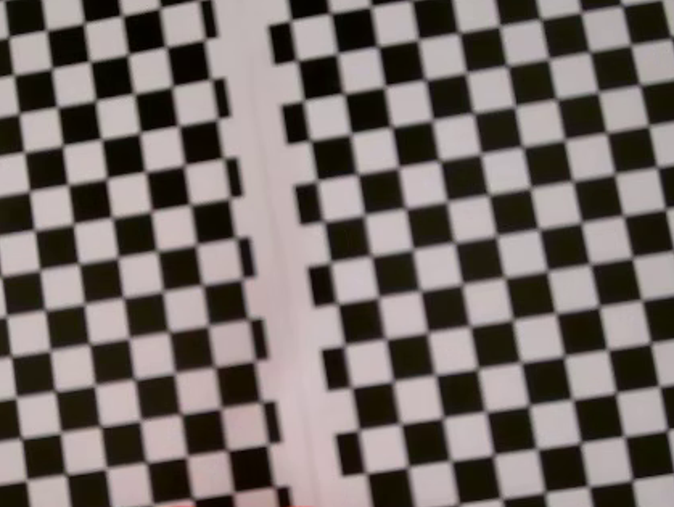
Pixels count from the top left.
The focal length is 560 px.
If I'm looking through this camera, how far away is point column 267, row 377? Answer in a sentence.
The distance between the camera and point column 267, row 377 comes out to 92 millimeters.
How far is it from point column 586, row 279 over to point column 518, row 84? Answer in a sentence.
The distance from point column 586, row 279 to point column 518, row 84 is 34 millimeters.
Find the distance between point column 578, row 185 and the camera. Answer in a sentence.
The distance between the lens and point column 578, row 185 is 98 millimeters.
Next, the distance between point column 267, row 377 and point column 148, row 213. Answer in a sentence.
The 3D distance between point column 267, row 377 and point column 148, row 213 comes to 34 millimeters.
